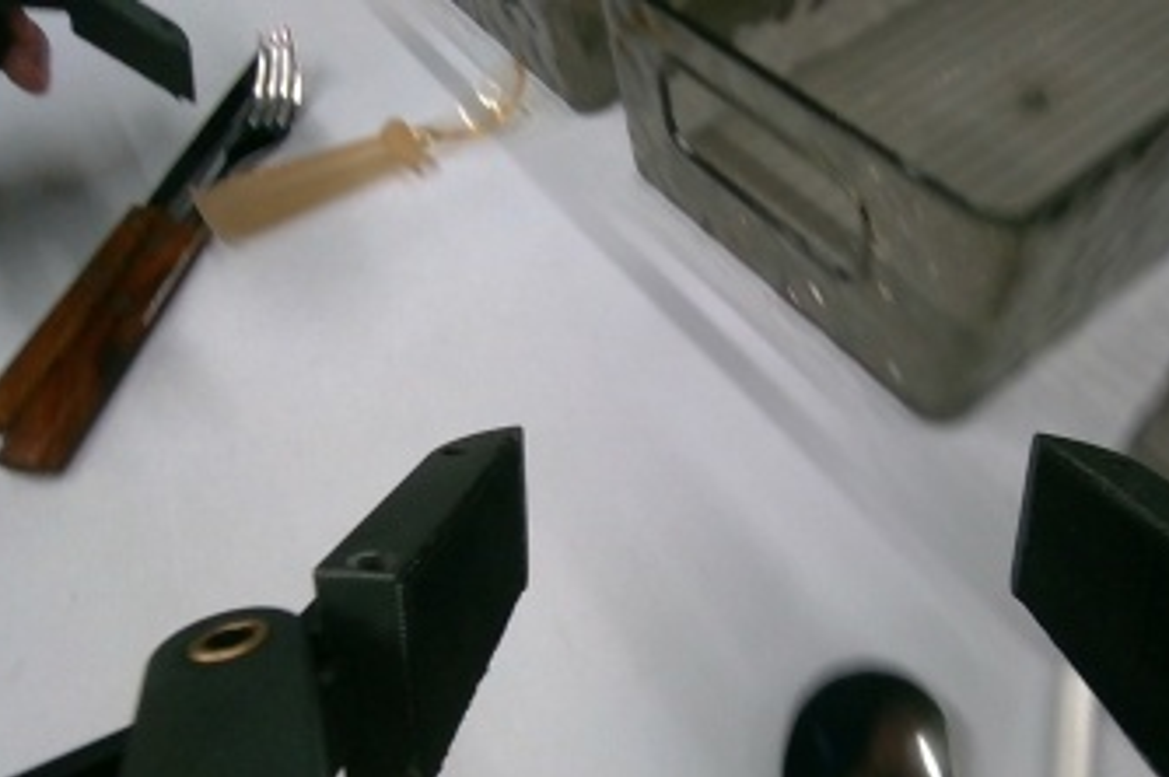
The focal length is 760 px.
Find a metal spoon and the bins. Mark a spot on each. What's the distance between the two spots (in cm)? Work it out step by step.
Metal spoon: at (873, 764), depth: about 15.1 cm
Bins: at (866, 225), depth: about 17.6 cm
Gap in the image plane: about 11.4 cm
Depth gap = 17.6 - 15.1 = 2.5 cm
Total distance = sqrt(gap in the image plane^2 + depth gap^2) = sqrt(11.4^2 + 2.5^2) = 11.7 cm
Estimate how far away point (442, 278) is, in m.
0.258
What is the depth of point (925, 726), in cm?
15.6
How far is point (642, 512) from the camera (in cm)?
20.4
